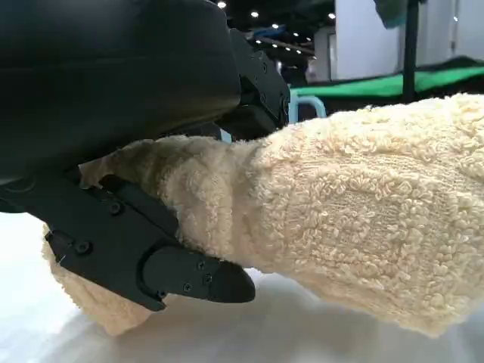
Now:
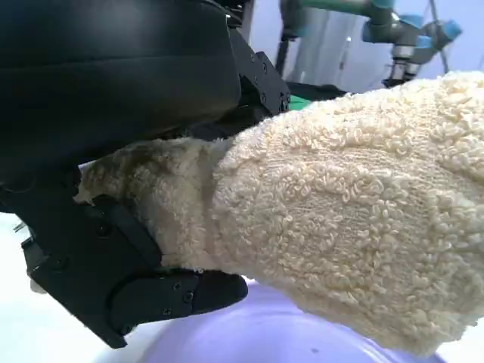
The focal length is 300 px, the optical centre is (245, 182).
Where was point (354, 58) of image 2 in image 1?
[467, 33]
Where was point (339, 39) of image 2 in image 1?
[444, 17]
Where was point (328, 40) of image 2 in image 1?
[431, 22]
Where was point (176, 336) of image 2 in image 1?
out of view
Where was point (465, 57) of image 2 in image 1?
out of view
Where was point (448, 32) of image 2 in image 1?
out of view
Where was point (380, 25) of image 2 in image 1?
out of view
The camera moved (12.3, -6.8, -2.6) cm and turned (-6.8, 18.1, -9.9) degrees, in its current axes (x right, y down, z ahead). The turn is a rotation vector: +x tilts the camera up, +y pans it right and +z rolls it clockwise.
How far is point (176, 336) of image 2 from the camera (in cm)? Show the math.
In image 1: out of view, so can't triangulate
Depth ≈ 18.5 cm
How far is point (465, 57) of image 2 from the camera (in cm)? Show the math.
In image 1: out of view, so can't triangulate
Depth ≈ 144.1 cm
